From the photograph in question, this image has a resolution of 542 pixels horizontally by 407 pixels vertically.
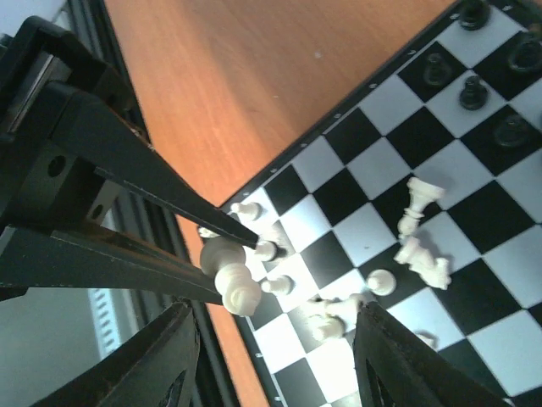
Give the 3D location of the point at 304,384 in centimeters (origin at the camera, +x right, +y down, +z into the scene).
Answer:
(2.3, 12.4, 22.5)

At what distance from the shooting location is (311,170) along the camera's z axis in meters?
0.250

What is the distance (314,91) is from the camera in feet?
0.917

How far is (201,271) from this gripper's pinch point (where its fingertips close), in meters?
0.053

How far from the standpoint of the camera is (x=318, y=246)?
23.7 cm

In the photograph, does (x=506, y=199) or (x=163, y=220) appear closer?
(x=506, y=199)

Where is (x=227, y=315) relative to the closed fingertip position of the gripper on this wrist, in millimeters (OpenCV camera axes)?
(-39, 65, 194)

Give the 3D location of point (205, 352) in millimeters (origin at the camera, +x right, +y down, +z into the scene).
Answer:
(-65, 146, 323)

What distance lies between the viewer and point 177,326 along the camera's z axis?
0.248 feet

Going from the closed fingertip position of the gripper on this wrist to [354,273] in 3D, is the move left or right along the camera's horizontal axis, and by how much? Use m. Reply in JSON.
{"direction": "right", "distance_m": 0.054}

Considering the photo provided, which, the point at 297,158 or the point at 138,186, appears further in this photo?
the point at 297,158

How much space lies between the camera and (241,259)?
0.133 metres

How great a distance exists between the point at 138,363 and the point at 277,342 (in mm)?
198

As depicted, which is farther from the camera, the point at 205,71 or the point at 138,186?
the point at 205,71

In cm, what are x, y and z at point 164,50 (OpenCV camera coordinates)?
(-13.2, -18.9, 40.8)

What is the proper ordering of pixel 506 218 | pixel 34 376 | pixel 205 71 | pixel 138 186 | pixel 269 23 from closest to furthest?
pixel 138 186 → pixel 506 218 → pixel 269 23 → pixel 205 71 → pixel 34 376

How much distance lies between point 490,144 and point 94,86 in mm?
208

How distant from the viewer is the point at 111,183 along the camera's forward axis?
0.514ft

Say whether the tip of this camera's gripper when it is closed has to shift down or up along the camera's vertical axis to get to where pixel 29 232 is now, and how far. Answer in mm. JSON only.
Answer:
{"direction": "up", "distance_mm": 24}

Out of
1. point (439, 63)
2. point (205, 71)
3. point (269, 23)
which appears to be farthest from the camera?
point (205, 71)

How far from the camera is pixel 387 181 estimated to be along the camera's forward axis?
218mm

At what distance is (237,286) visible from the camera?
10.9 cm

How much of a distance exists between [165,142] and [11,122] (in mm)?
275

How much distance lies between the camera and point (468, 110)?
0.199m

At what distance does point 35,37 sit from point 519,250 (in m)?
0.234

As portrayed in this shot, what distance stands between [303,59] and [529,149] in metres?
0.187

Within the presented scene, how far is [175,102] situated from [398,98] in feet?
0.830
